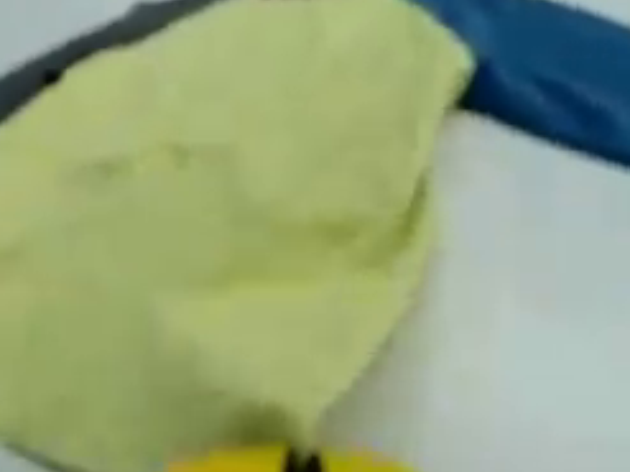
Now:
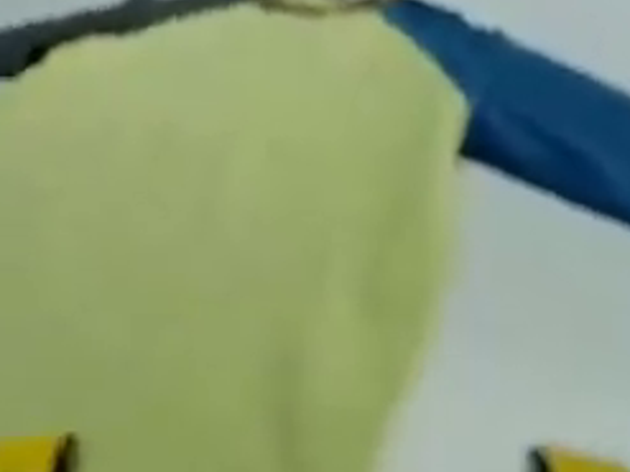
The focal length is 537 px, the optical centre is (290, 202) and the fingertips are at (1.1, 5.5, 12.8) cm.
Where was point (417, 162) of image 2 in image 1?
[426, 128]
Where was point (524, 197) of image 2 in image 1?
[536, 154]
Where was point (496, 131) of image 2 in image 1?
[503, 87]
